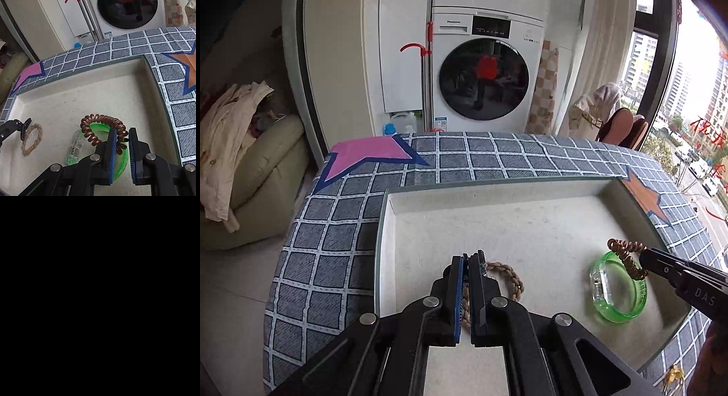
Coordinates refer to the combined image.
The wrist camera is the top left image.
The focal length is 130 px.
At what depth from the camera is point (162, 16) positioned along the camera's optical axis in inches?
33.71

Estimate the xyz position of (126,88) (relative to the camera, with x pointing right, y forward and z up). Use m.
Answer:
(0.043, 0.191, 0.014)

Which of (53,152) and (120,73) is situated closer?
(53,152)

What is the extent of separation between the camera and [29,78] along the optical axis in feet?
1.182

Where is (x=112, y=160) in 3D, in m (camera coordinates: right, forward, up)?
(0.008, 0.072, -0.038)

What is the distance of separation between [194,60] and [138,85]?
11.9 centimetres

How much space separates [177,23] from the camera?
35.36 inches

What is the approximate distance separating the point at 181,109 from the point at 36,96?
0.269m

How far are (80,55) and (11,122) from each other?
219mm

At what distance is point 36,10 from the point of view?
0.656m

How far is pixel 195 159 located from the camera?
99 millimetres

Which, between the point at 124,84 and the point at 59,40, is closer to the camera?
the point at 124,84

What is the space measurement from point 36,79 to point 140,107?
0.292 metres

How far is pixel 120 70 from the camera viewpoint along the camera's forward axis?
0.201 meters

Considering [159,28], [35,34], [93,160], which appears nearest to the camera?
[93,160]

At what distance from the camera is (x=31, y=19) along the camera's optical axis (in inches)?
27.89

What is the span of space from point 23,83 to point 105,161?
1.284 ft

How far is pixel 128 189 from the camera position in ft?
0.361

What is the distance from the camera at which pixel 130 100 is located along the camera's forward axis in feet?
0.581

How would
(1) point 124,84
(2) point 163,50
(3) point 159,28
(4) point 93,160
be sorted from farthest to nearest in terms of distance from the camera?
(3) point 159,28 > (2) point 163,50 > (1) point 124,84 > (4) point 93,160

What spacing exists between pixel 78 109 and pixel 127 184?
5.07 inches

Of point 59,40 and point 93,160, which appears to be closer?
point 93,160

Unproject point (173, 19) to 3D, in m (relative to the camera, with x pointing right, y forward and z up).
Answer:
(0.660, 0.882, 0.742)
